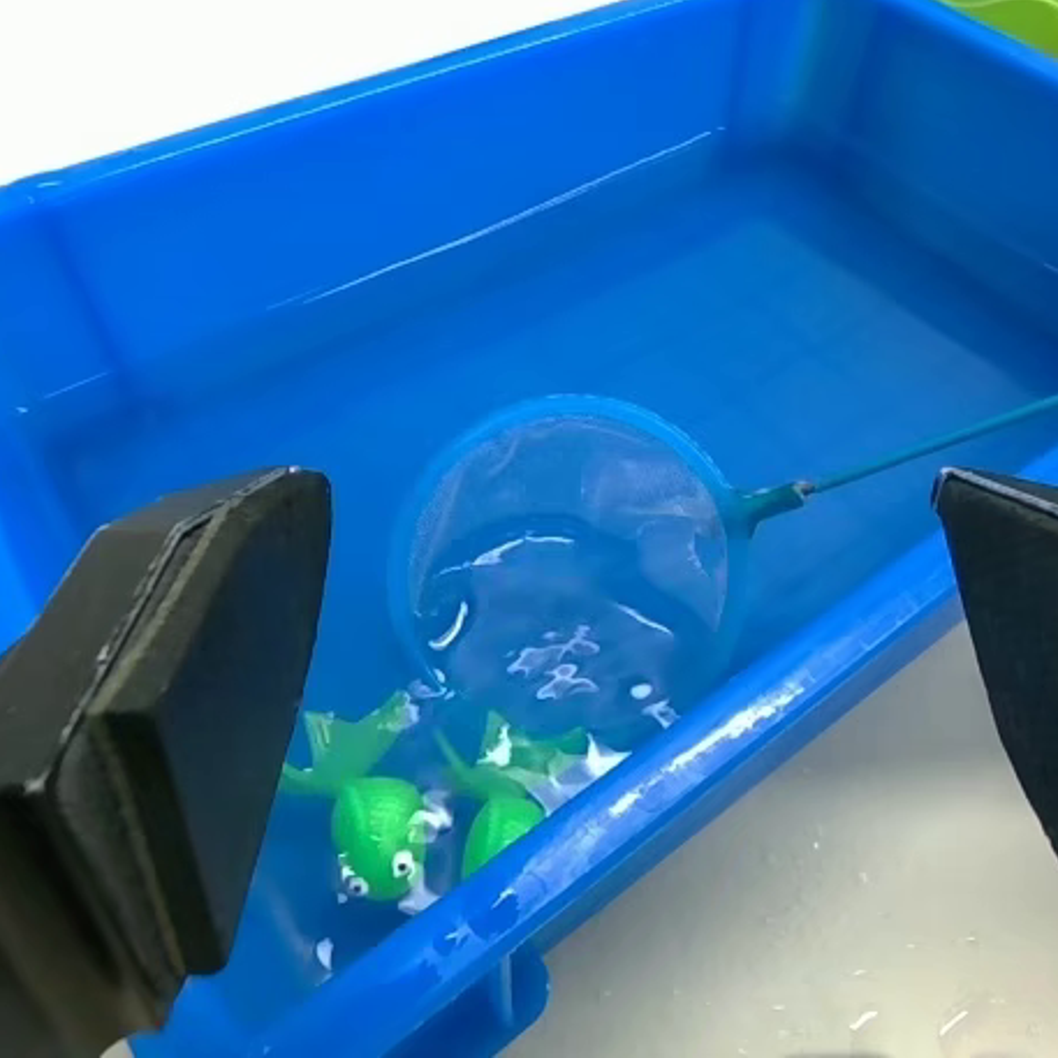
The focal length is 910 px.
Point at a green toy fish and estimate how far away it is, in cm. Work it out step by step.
Position in the image: (378, 820)
Edges: (339, 720), (401, 909)
Apparent size = √((401 - 339)² + (909 - 720)²) = 199 px
Actual size ≈ 3.9 cm
Distance = focal length · actual size / apparent size = 910 · 3.9 / 199 = 17.8 cm
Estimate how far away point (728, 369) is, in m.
0.272
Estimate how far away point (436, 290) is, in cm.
28.0
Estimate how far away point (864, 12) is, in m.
0.296
